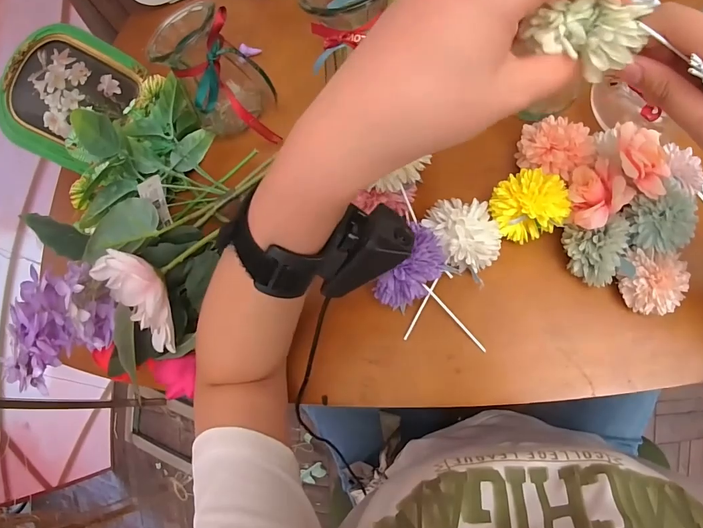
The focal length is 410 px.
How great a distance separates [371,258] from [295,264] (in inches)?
1.73

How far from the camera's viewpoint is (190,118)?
0.43 meters

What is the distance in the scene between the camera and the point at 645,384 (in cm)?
27.2

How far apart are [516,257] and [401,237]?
0.14 metres

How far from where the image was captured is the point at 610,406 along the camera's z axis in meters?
0.43

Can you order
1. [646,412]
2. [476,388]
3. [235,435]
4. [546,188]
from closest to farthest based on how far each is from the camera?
[235,435], [546,188], [476,388], [646,412]

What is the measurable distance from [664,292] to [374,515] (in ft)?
0.91

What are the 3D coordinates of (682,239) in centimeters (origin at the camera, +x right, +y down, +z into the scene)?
(25.5, -2.3, 24.5)

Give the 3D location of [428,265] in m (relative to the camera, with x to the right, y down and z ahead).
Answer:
(0.056, 0.001, 0.293)

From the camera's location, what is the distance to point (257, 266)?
206 mm

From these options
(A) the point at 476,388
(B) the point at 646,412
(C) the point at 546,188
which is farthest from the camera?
(B) the point at 646,412

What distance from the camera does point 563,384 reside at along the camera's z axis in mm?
290

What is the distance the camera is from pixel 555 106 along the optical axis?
1.025 feet

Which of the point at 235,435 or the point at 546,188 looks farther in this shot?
the point at 546,188

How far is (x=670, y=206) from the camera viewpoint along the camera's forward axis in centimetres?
24.2

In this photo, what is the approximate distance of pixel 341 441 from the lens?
0.58m

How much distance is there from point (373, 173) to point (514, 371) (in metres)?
0.22

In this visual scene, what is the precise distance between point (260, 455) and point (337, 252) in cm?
13.3

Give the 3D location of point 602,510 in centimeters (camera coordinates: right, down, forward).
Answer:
(13.9, 15.0, 17.9)

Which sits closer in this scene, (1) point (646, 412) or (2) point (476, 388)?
(2) point (476, 388)

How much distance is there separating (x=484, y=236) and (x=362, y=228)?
12.0 centimetres

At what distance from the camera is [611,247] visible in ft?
0.85
